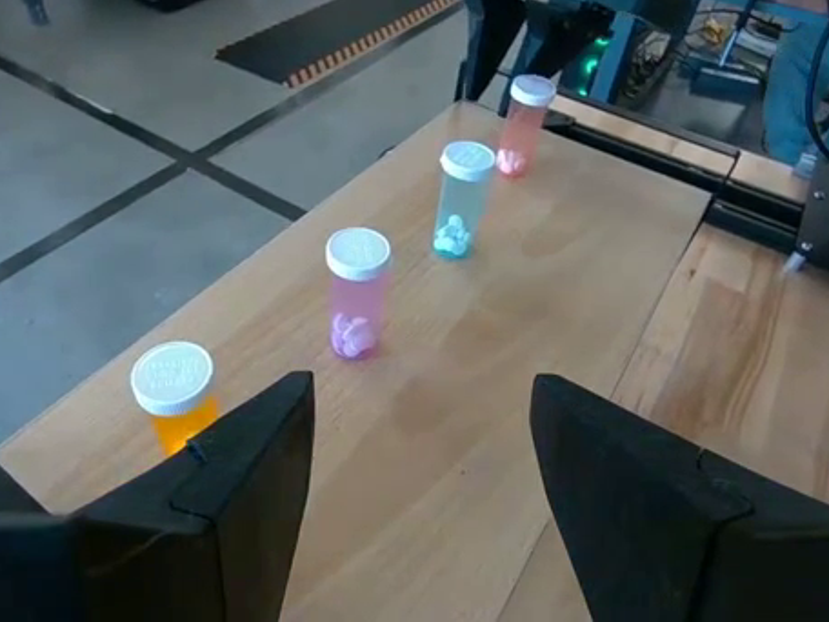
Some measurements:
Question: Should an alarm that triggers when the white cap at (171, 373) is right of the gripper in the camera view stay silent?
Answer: Yes

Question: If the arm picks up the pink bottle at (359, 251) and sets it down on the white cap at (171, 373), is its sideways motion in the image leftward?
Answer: Yes

